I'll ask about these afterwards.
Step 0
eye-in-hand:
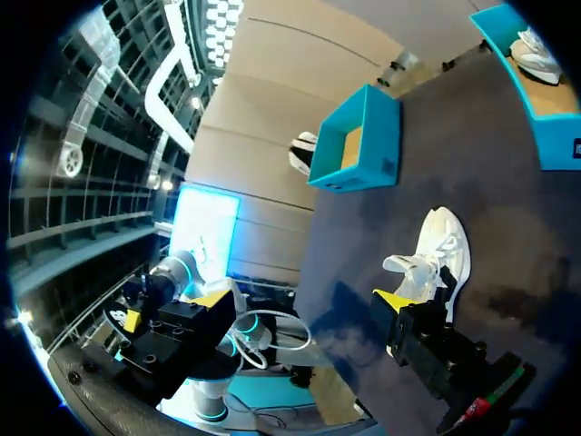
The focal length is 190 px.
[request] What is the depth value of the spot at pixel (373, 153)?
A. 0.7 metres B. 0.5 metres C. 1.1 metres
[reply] B
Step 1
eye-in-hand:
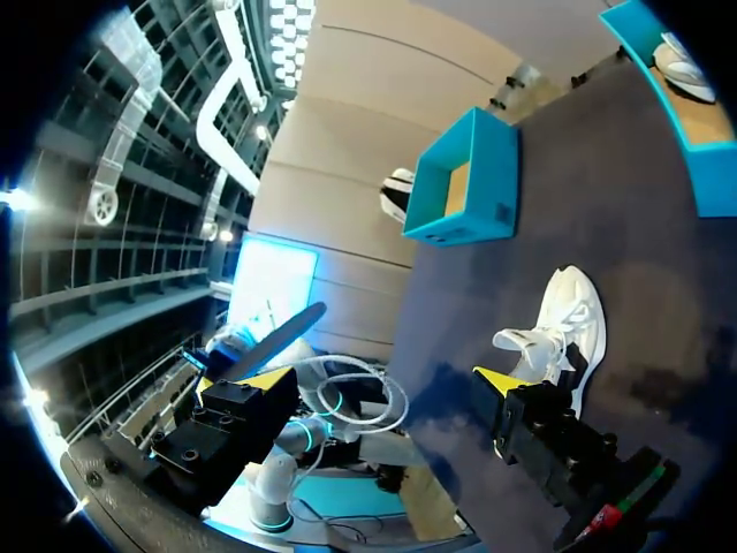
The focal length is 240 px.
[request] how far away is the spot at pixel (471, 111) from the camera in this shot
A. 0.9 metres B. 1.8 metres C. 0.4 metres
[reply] C
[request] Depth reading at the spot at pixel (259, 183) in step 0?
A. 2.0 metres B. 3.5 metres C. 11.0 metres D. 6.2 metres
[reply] A
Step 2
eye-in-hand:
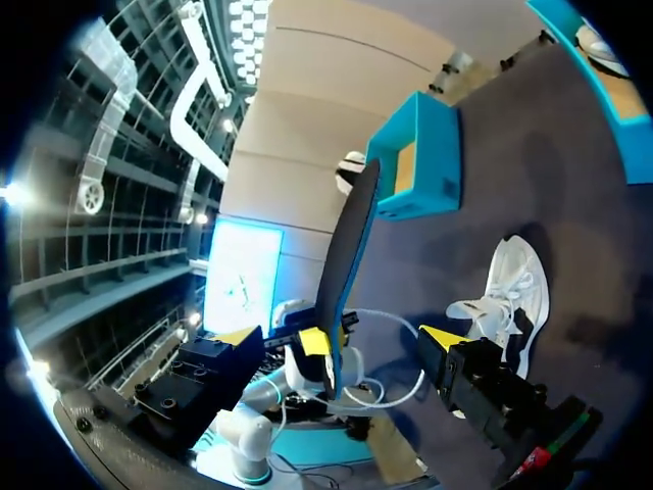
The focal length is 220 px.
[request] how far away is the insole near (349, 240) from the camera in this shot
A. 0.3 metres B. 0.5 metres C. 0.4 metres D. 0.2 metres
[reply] D
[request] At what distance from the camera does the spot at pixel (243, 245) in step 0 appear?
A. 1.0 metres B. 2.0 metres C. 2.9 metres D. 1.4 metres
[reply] B
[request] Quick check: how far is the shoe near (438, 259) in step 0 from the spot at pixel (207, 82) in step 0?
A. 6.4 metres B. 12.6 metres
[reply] A
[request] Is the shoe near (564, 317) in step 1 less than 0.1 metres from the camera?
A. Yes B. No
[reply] B
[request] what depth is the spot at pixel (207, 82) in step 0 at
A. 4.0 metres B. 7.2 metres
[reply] A
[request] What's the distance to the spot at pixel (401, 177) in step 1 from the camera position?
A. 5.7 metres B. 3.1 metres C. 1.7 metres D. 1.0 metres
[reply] C
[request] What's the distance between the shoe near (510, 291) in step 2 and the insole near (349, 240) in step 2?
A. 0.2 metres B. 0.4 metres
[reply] A
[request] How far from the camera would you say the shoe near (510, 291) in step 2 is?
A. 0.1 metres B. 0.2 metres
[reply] B
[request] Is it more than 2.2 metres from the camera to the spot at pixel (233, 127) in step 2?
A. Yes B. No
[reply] A
